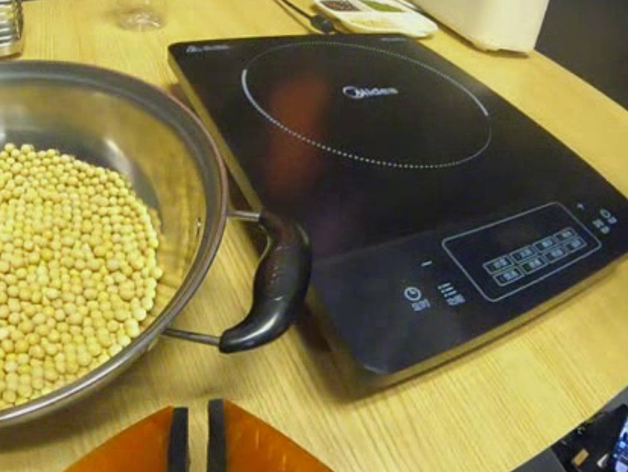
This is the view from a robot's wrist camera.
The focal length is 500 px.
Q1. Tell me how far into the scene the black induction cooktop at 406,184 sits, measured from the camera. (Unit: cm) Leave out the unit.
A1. 28.0

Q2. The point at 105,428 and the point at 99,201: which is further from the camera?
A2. point at 99,201

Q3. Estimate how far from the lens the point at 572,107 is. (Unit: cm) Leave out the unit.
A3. 51.1

